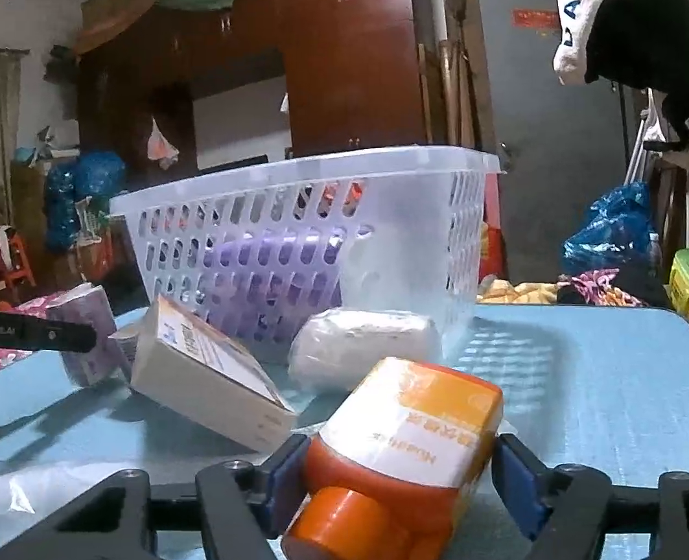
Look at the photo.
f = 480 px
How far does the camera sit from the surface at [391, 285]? Depth: 27.0cm.
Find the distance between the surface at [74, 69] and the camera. Depth: 342.6cm.
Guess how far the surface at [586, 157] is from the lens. Estimated at 241.1cm.
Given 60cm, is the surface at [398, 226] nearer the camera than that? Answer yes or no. Yes
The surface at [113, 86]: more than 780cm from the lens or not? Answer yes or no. No
